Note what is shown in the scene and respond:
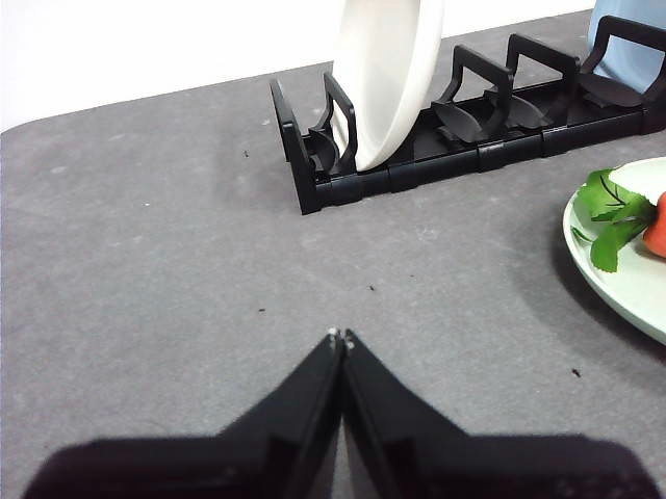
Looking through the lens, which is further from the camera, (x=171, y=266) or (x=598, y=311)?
(x=171, y=266)

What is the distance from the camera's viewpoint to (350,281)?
318 mm

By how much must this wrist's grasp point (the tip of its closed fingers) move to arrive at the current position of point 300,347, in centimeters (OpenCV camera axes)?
(-2.4, 3.0, 14.4)

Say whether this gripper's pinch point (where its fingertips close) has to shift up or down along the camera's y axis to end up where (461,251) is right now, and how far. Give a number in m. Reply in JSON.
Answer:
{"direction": "up", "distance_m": 0.026}

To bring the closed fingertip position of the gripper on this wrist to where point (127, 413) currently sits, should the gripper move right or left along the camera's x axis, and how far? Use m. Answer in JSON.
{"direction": "left", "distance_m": 0.115}

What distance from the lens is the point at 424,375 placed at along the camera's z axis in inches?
9.85

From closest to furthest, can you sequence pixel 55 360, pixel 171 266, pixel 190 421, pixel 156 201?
1. pixel 190 421
2. pixel 55 360
3. pixel 171 266
4. pixel 156 201

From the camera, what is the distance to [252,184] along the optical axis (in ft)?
1.47

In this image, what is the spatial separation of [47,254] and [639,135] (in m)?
0.52

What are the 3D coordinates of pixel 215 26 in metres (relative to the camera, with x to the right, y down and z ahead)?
(-0.181, -0.326, 0.689)

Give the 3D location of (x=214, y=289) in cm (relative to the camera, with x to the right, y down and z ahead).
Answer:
(-8.8, 2.7, 32.9)

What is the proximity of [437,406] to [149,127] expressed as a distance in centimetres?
53.1

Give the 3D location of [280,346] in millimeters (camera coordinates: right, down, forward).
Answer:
(-36, 57, 280)

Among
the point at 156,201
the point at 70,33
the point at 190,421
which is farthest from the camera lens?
the point at 70,33

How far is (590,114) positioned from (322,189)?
0.911 ft

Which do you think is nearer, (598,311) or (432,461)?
(432,461)

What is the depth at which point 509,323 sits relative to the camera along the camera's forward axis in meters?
0.27

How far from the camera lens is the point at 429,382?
0.25 m

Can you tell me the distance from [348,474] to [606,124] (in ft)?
1.21

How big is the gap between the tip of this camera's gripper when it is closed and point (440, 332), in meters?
0.15

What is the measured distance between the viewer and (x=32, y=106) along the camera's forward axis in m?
0.70

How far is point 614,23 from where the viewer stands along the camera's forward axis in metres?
0.45

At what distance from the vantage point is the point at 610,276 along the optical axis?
0.929 ft

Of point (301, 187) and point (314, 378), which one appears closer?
point (314, 378)

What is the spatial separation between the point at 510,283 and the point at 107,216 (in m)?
0.35

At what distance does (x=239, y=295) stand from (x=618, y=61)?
42.6 centimetres

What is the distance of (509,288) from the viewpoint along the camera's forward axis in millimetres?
293
